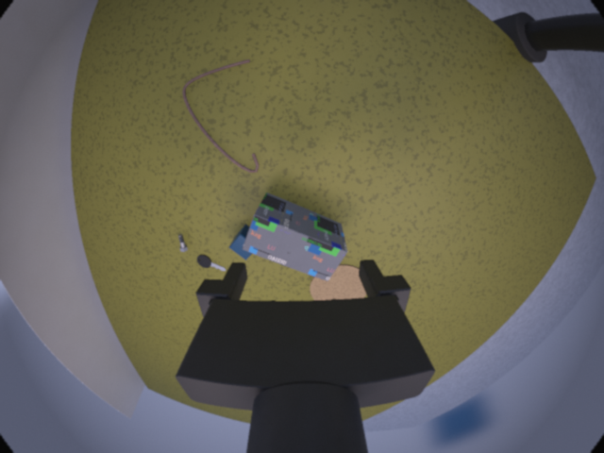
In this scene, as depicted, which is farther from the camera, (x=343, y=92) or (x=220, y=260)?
(x=220, y=260)

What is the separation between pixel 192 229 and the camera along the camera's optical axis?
13.24 inches

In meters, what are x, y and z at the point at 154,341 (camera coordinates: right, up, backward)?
(-0.457, -0.355, -0.539)

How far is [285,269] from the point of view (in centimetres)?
36.3

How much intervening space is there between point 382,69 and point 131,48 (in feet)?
1.18

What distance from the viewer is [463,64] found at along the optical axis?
0.644ft

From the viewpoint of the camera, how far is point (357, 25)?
19.2cm

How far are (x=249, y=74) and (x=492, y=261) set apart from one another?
0.53 m

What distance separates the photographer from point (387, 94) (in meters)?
0.23

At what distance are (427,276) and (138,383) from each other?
1450mm

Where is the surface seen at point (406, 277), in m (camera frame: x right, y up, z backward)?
(0.183, -0.090, -0.364)

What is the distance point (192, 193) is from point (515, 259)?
641mm

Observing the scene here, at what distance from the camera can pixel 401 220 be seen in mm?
313

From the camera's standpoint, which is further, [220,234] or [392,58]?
[220,234]

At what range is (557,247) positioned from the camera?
0.32 m

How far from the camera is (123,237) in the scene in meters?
0.35

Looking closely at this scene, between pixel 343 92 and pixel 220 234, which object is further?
pixel 220 234
